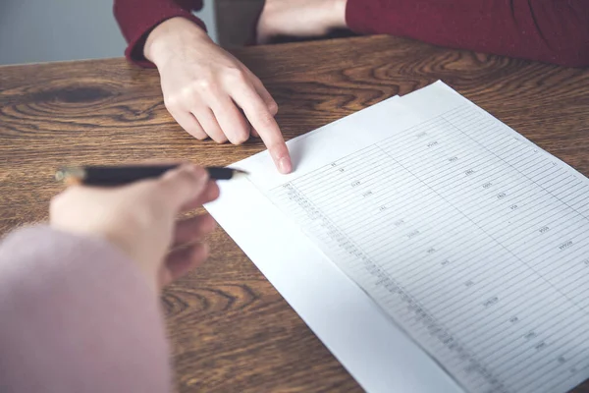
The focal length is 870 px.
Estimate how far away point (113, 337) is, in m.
0.536
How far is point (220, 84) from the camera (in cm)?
82.7
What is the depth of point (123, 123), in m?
0.841
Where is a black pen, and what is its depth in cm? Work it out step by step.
Pixel: (130, 174)
Edges: (55, 176), (245, 172)
Apparent size = sqrt((245 - 55)^2 + (176 - 172)^2) = 190 px
Actual size: about 13.3 cm
Distance = focal length * actual size / apparent size = 870 * 13.3 / 190 = 60.9 cm
